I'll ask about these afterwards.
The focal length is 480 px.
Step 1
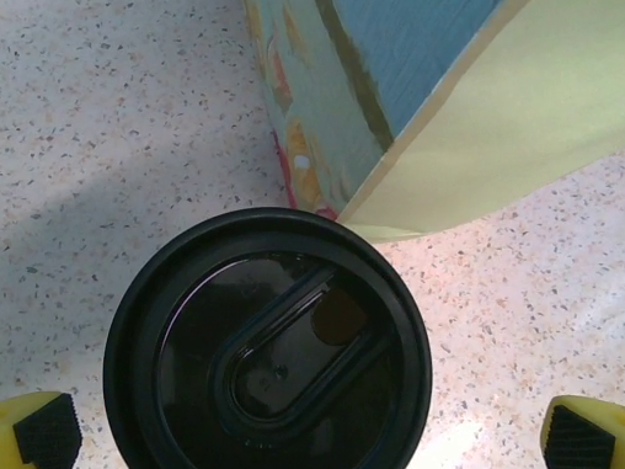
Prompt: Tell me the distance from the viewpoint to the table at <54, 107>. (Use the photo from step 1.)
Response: 0.242 meters

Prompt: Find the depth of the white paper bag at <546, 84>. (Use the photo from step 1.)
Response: 0.094 meters

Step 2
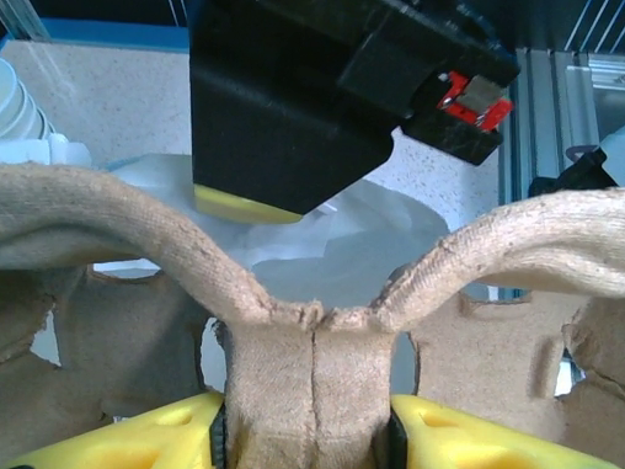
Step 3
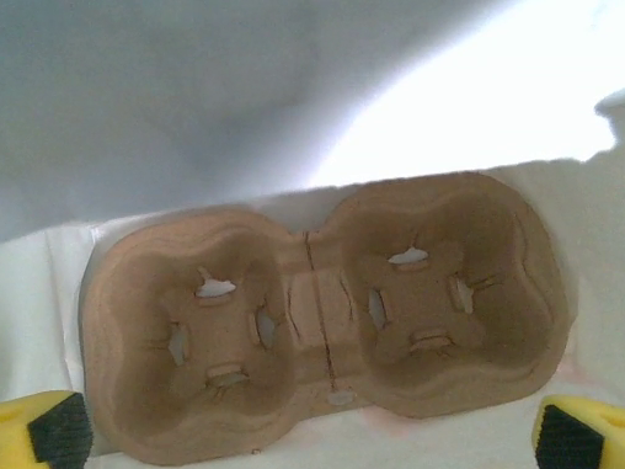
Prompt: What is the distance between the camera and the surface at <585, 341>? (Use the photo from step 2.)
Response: 0.114 meters

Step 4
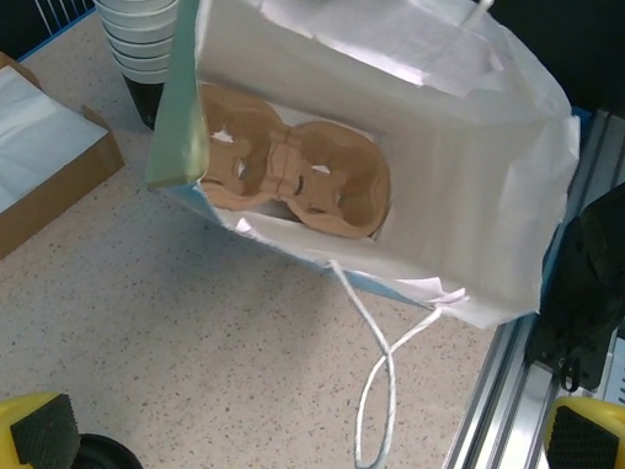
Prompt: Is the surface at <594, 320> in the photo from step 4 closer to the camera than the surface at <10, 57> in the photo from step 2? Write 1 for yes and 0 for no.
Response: 1

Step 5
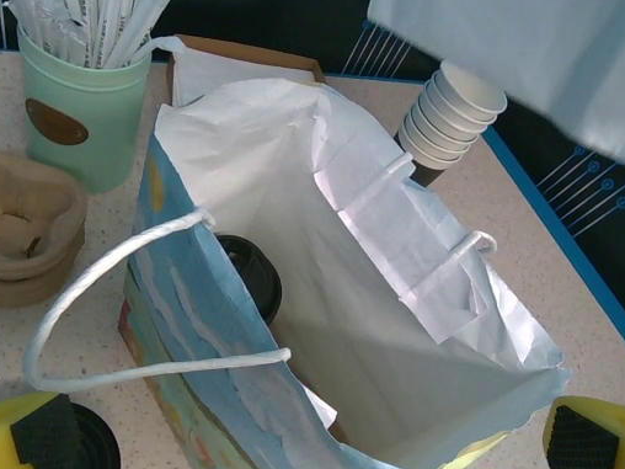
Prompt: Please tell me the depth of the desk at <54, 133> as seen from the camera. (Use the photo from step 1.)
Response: 0.240 meters

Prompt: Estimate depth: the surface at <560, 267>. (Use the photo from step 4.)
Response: 0.514 meters

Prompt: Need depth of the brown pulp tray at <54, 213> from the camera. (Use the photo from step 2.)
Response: 0.070 meters

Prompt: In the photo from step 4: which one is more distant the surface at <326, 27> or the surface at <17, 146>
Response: the surface at <17, 146>

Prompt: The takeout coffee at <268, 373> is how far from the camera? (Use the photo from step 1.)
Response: 0.118 meters

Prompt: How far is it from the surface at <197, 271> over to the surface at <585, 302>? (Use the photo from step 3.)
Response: 0.213 meters

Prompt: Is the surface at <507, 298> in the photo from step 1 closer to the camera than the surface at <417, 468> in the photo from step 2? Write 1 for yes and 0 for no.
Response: 0

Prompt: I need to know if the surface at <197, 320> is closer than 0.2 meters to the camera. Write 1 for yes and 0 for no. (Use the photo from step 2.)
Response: 1

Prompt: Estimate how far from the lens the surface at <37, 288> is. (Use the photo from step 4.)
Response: 0.475 meters

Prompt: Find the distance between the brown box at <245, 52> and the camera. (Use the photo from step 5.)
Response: 0.648 meters

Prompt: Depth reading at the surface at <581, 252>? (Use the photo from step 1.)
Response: 0.276 meters

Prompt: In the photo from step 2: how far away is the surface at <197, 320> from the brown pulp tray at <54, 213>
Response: 0.043 meters

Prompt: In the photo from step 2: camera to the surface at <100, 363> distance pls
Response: 0.111 meters

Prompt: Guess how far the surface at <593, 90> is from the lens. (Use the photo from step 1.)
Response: 0.101 meters

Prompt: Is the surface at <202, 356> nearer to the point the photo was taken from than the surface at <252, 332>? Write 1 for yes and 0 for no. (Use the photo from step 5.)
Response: 0

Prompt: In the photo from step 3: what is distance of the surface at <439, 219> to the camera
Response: 0.251 meters

